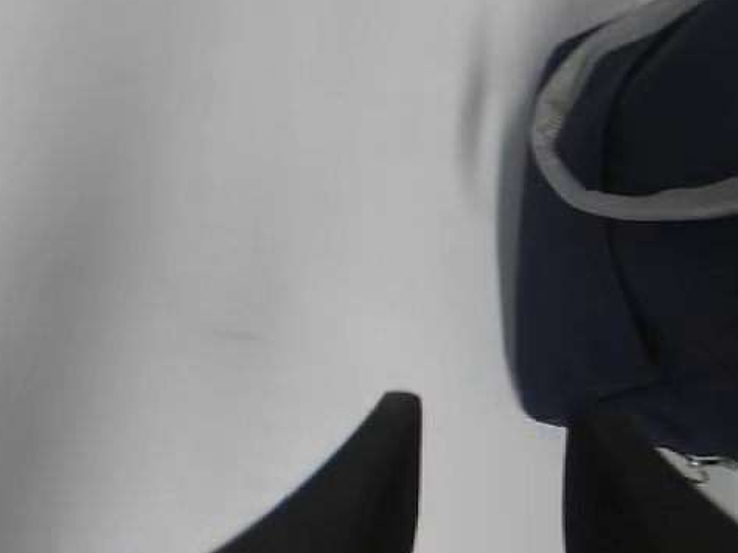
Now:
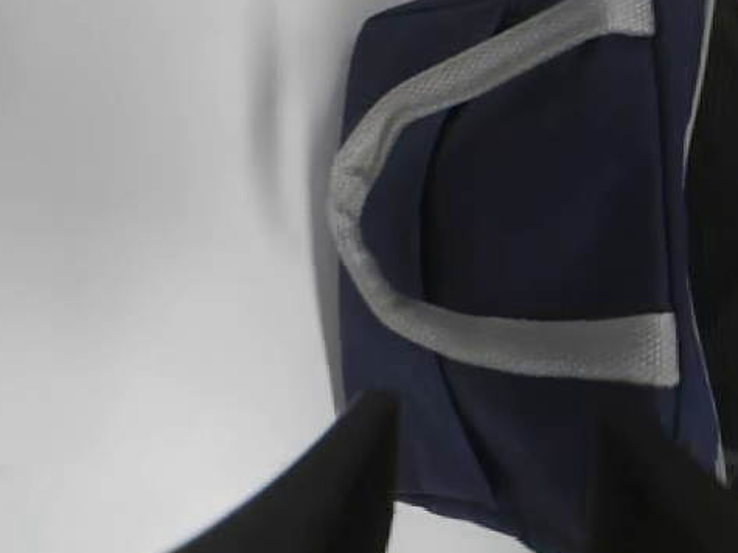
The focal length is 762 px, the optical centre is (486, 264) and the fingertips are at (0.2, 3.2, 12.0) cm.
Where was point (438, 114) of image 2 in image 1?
[627, 51]
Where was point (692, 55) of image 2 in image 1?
out of view
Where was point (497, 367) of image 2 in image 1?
[666, 218]
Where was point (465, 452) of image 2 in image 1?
[629, 334]
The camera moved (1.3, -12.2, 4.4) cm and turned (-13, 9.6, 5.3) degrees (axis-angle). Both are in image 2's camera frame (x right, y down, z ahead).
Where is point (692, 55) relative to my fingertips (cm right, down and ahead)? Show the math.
Same point in image 1: out of view, so can't triangulate
Estimated depth ≈ 22.7 cm
Right of the camera = (x - centre x) · depth / focal length = (692 - 486) · 22.7 / 762 = 6.1 cm
Down from the camera = (y - centre y) · depth / focal length = (55 - 264) · 22.7 / 762 = -6.2 cm
From the fingertips = (right, down, depth) - fingertips = (6.1, -6.2, 22.7) - (0.2, 3.2, 12.0) = (5.9, -9.4, 10.7) cm
Is that point where the fingertips would close? no
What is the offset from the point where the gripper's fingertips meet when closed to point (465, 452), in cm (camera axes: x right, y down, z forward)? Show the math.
Same point in image 1: (629, 334)
Lens distortion: small
With the camera's turn undone = (629, 334) rotated by (13, -9.6, -5.3) degrees = (498, 153)
Shift in y = 153 - 452 = -299 px
Pixels from centre = 153 - 264 = -111 px
Depth = (focal length · move down - pixels from centre · move ahead) / shift = (762 · (-12.2) - (-111) · 4.4) / (-299) = (-9296.4 - (-488.4)) / (-299) = -8808 / (-299) = 29.5 cm
Right of the camera = (x - centre x) · depth / focal length = (465 - 486) · 29.5 / 762 = -0.8 cm
Down from the camera = (y - centre y) · depth / focal length = (452 - 264) · 29.5 / 762 = 7.3 cm
From the fingertips = (right, down, depth) - fingertips = (-0.8, 7.3, 29.5) - (0.2, 3.2, 12.0) = (-1.0, 4.1, 17.5) cm
Is that point where the fingertips would close? no
